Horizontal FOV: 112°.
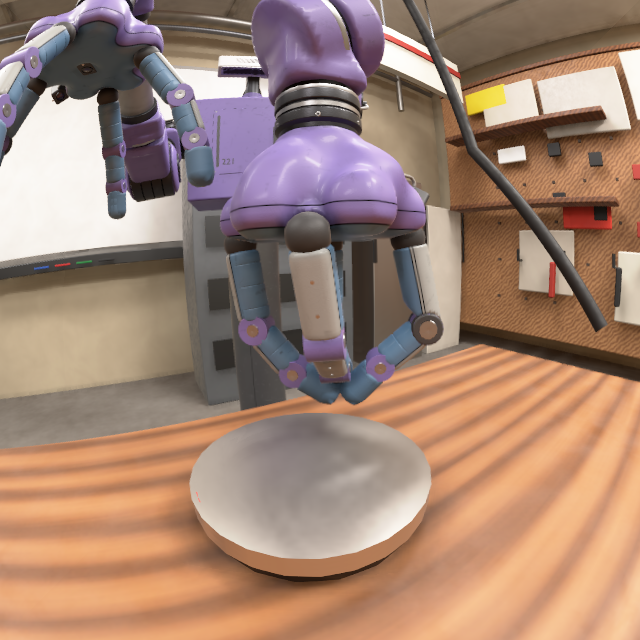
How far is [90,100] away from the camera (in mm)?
1765

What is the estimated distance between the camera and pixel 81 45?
136 millimetres

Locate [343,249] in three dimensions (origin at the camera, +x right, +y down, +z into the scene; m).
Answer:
(0.179, -0.537, 2.450)

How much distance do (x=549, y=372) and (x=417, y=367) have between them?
21.1cm

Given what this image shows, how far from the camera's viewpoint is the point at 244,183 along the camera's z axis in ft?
0.515

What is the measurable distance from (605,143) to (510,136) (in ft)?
3.189

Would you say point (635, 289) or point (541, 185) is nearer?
point (635, 289)

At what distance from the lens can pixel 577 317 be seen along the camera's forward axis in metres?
2.192

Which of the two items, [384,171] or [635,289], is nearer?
[384,171]

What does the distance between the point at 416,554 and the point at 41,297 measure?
2.997m

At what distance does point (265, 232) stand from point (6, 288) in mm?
3044

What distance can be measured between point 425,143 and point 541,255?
7.921 feet

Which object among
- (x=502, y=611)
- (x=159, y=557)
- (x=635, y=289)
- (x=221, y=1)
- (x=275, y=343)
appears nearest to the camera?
(x=502, y=611)

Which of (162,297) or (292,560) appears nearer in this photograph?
(292,560)

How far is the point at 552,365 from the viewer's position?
1.413ft

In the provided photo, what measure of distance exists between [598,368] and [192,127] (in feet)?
11.349

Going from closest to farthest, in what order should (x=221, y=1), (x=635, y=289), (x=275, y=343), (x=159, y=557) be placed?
1. (x=159, y=557)
2. (x=275, y=343)
3. (x=635, y=289)
4. (x=221, y=1)

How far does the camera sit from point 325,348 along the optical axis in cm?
17.4

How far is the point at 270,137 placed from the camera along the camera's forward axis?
77.1 cm

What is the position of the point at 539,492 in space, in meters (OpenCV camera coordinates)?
(0.161, 0.127, 0.179)

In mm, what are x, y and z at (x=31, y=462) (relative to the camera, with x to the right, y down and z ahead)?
(-273, 135, 203)

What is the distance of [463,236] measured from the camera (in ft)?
10.337

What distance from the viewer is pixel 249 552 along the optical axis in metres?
0.130
